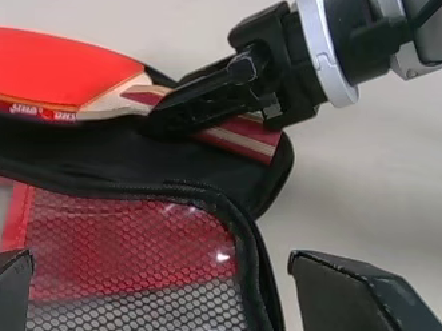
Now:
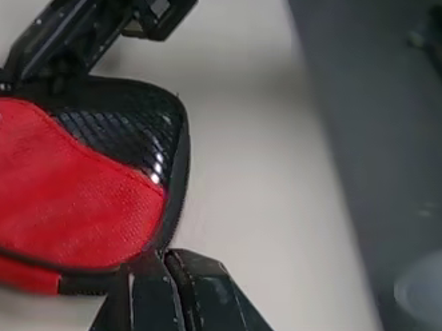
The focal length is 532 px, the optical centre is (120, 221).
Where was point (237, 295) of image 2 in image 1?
on the gripper
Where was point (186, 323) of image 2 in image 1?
on the gripper
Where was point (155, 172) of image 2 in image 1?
moved
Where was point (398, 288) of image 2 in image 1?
out of view
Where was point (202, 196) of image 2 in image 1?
out of view
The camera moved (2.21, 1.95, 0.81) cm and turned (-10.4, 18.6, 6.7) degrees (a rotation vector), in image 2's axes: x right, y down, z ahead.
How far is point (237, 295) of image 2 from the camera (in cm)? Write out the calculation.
In image 1: it moves with the camera, so can't triangulate
Depth ≈ 7.6 cm
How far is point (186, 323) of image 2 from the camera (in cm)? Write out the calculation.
In image 1: it moves with the camera, so can't triangulate
Depth ≈ 7.2 cm
